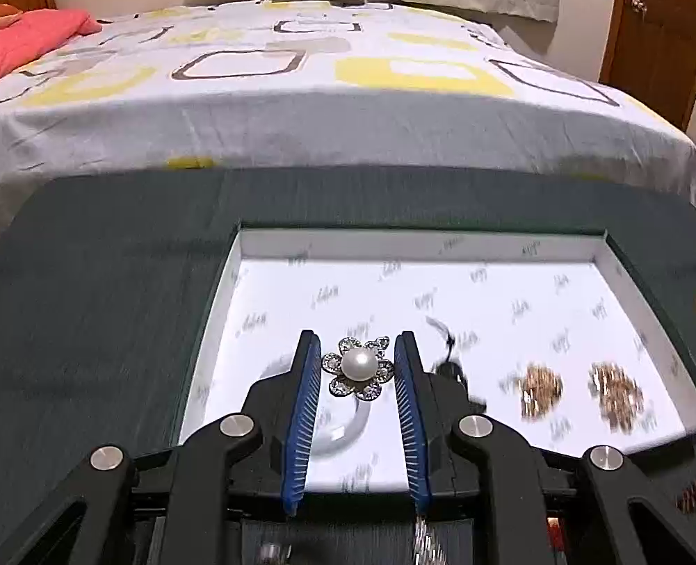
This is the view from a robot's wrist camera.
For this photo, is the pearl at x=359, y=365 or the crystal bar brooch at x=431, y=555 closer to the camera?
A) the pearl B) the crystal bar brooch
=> A)
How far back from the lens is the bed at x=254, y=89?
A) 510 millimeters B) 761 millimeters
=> A)
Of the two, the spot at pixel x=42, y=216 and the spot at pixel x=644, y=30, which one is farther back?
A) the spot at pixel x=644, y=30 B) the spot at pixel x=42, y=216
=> A)
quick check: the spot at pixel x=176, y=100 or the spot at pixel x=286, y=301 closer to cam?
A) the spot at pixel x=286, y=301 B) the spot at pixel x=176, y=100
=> A)
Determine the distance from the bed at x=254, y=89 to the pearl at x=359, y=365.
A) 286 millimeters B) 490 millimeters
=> B)
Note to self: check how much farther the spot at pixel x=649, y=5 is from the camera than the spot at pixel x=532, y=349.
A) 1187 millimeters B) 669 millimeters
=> A)
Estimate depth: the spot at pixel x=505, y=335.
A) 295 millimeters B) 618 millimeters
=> A)
